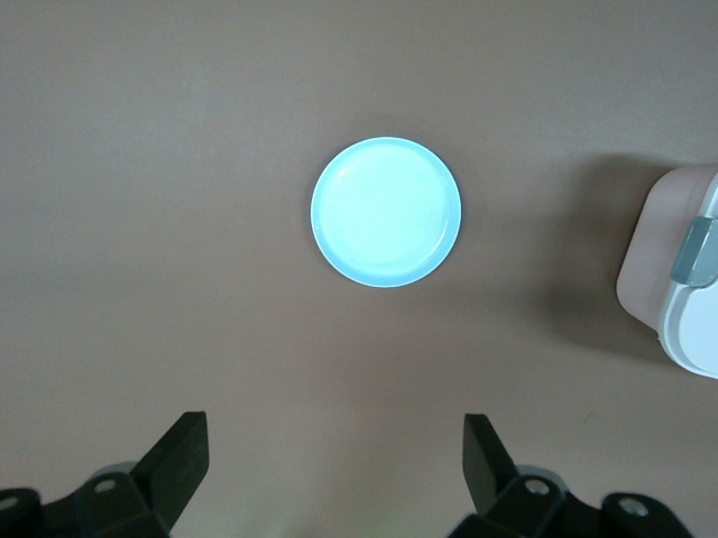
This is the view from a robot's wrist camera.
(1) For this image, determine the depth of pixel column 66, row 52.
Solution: approximately 51.9 centimeters
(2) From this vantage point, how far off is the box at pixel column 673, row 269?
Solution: approximately 42.4 centimeters
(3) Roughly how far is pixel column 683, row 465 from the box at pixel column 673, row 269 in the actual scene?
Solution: approximately 39.2 centimeters
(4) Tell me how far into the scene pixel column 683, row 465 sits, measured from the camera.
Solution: approximately 63.3 centimeters
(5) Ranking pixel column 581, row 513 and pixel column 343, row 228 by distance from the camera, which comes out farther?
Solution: pixel column 343, row 228
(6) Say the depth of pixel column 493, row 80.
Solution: approximately 51.9 centimeters
